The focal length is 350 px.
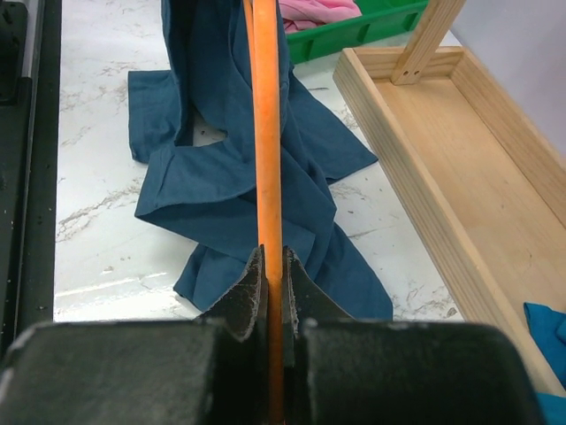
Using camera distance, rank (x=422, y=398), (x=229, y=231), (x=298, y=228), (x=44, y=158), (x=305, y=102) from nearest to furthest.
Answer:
1. (x=422, y=398)
2. (x=229, y=231)
3. (x=298, y=228)
4. (x=44, y=158)
5. (x=305, y=102)

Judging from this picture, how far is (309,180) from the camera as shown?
337 mm

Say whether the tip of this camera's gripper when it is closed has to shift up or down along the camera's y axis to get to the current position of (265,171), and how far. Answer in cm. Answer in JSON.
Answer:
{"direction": "up", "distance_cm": 3.3}

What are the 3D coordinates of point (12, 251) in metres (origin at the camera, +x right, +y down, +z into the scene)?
(-0.253, 0.036, 0.323)

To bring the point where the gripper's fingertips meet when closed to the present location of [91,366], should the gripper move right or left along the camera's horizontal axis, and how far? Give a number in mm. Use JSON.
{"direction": "left", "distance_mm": 16}

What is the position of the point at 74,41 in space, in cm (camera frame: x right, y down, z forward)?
(-29.2, -24.3, 48.3)

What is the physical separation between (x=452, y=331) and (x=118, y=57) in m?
0.559

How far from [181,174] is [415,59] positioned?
1.365 feet

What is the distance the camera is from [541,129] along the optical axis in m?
0.569

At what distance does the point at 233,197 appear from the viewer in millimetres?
278

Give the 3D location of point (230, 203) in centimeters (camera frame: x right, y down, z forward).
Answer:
(-4.4, -0.9, 30.1)

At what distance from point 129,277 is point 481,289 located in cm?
34.7

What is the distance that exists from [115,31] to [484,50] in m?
0.646

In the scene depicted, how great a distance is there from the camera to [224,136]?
1.426 feet

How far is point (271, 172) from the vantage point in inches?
3.86

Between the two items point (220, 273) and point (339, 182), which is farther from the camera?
point (339, 182)

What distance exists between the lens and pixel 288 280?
4.33 inches

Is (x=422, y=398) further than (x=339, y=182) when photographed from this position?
No

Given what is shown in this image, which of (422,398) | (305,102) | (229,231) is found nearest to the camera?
(422,398)

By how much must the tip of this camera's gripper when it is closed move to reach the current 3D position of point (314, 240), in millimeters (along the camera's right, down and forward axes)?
(33, 5, 178)

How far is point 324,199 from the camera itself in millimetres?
340

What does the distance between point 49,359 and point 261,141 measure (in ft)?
0.240

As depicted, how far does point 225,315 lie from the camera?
0.270 ft

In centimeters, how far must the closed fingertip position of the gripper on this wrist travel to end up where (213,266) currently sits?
18.3

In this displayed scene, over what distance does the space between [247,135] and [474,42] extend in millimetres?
602

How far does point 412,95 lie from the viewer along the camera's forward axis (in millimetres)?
555

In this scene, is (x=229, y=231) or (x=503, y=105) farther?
(x=503, y=105)
